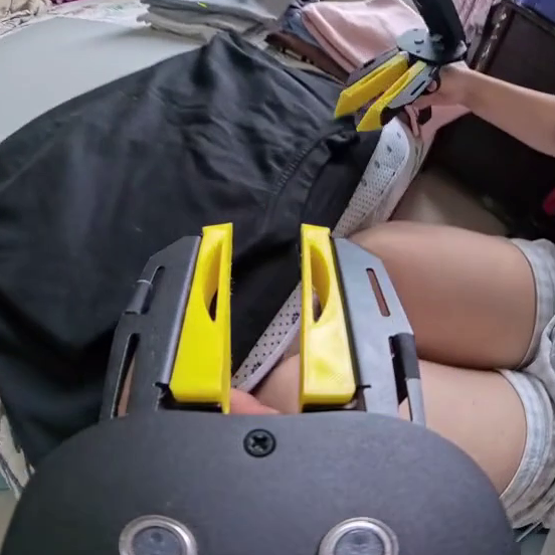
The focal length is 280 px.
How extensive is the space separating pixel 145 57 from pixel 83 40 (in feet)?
1.061

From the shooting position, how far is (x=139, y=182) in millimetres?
223

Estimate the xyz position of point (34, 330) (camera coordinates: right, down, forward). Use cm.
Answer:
(-17.7, 4.9, 16.3)

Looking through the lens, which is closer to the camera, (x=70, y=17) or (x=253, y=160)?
(x=253, y=160)

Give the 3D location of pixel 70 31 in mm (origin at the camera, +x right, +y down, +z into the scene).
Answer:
(-663, -733, 503)

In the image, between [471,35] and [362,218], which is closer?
[362,218]

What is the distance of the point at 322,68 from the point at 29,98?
22.77 inches

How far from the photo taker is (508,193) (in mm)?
1063

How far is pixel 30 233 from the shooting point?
18.5 centimetres

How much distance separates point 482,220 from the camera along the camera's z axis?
1108 millimetres

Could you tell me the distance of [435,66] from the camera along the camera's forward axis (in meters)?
0.222

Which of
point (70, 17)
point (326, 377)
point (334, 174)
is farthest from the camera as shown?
point (70, 17)

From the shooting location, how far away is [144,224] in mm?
210

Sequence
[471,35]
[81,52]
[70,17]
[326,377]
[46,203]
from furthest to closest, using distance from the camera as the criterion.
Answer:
[471,35]
[70,17]
[81,52]
[46,203]
[326,377]

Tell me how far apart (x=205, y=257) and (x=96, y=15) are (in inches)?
53.92

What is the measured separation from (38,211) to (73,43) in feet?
2.188

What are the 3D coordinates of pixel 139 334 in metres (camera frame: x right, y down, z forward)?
(-0.039, 0.018, 0.076)

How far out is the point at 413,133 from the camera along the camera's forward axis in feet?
1.476

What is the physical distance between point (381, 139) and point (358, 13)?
0.385 meters

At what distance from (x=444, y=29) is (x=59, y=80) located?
2.006ft

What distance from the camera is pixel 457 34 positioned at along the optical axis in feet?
0.664

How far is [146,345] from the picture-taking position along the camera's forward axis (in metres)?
0.073

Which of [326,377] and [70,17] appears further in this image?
[70,17]
